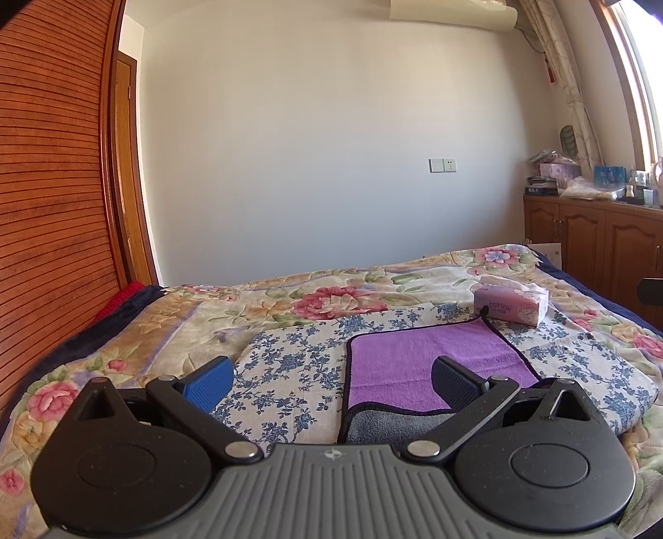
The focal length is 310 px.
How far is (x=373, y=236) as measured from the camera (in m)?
1.752

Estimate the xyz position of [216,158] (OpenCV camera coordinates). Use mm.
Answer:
(-694, -758, 1607)

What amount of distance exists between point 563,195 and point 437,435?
5.725ft

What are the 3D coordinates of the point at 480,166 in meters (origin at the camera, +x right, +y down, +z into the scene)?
(0.876, -0.727, 1.617)

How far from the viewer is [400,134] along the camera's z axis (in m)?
1.578

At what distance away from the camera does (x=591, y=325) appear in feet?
1.604

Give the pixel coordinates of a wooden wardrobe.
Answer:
(49, 206)

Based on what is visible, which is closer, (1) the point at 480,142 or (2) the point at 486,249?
(2) the point at 486,249

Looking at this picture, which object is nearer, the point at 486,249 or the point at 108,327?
the point at 108,327

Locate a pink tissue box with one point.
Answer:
[512,305]

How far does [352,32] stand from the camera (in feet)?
4.517

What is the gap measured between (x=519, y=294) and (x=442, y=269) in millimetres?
455

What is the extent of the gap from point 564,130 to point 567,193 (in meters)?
0.670

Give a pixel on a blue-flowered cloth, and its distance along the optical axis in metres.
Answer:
(290, 365), 0.508 metres

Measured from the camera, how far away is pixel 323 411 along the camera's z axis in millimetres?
376

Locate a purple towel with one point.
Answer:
(426, 356)

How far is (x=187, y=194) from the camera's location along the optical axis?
5.464ft

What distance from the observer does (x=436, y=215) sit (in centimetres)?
171.1

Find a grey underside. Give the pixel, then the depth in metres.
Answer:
(393,427), 0.295 metres

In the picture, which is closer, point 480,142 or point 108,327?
point 108,327

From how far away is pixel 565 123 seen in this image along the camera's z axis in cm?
138.7

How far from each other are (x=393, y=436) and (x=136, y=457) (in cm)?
28.1
